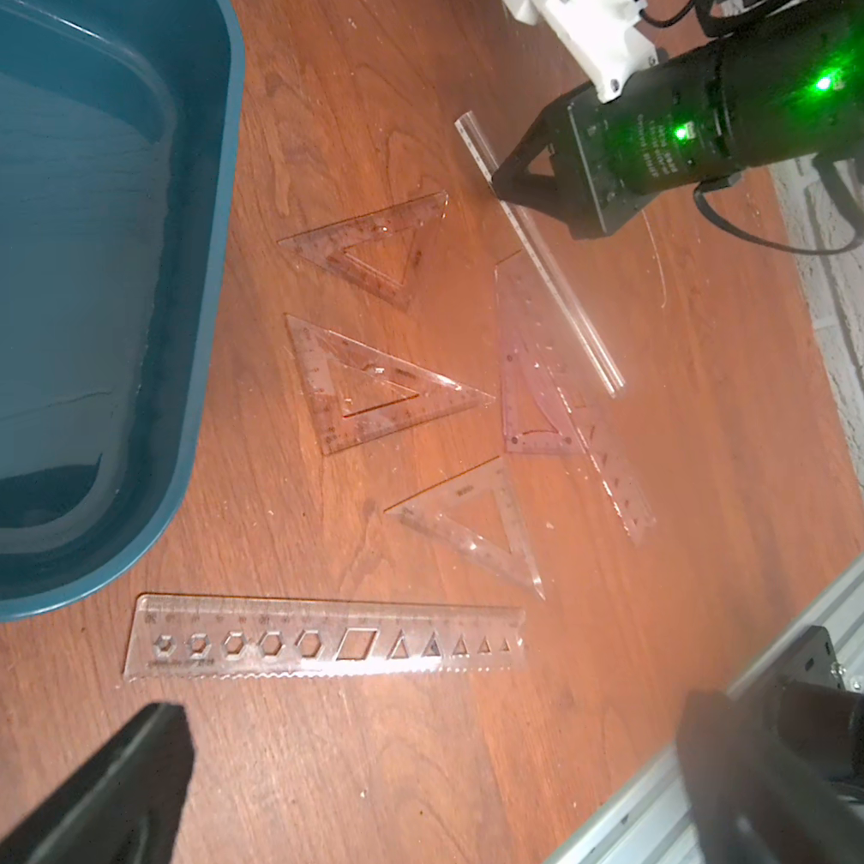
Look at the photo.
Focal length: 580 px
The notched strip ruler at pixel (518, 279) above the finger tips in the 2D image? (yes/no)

Yes.

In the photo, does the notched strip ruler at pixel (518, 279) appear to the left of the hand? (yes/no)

No.

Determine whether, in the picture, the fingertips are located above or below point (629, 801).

Above.

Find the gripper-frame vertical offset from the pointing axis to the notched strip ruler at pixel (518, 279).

1.1 inches down.

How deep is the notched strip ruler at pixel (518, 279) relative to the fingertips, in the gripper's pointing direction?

12.2 inches.

